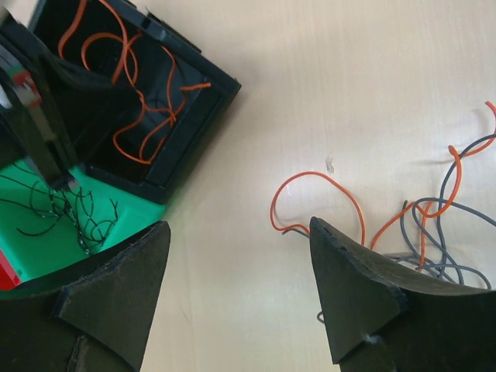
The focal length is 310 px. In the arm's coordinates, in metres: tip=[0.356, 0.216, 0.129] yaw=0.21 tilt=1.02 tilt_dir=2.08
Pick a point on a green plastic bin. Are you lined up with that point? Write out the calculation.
Green plastic bin: pixel (42, 242)
Where the gripper would land if it went straight down: (299, 221)
Offset right in the picture ~ -0.232 m
Offset up in the picture ~ -0.018 m
Picture right, in the arm's axes = (cos(yaw), sin(yaw)) = (cos(0.21), sin(0.21)) = (0.978, 0.208)
Picture up, in the arm's axes = (-sin(yaw), cos(yaw)) = (-0.208, 0.978)
Move = offset right * picture right + offset up * picture up = -0.232 * (0.978, 0.208) + (-0.018) * (-0.208, 0.978) = (-0.223, -0.066) m
Goal = tip + move = (0.356, 0.216) + (-0.223, -0.066) = (0.133, 0.150) m
Distance to move = sqrt((-0.223)**2 + (-0.066)**2) = 0.233 m
Lined up (within 0.02 m)? 0.233 >= 0.02, so no
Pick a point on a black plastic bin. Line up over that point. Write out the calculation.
Black plastic bin: pixel (152, 182)
Where the gripper would land if it went straight down: (299, 221)
Offset right in the picture ~ -0.119 m
Offset up in the picture ~ 0.035 m
Picture right, in the arm's axes = (cos(yaw), sin(yaw)) = (cos(0.21), sin(0.21)) = (0.978, 0.208)
Picture up, in the arm's axes = (-sin(yaw), cos(yaw)) = (-0.208, 0.978)
Move = offset right * picture right + offset up * picture up = -0.119 * (0.978, 0.208) + 0.035 * (-0.208, 0.978) = (-0.124, 0.009) m
Goal = tip + move = (0.356, 0.216) + (-0.124, 0.009) = (0.232, 0.225) m
Distance to move = sqrt((-0.124)**2 + 0.009**2) = 0.124 m
Lined up to begin with (within 0.02 m)? 0.124 >= 0.02, so no
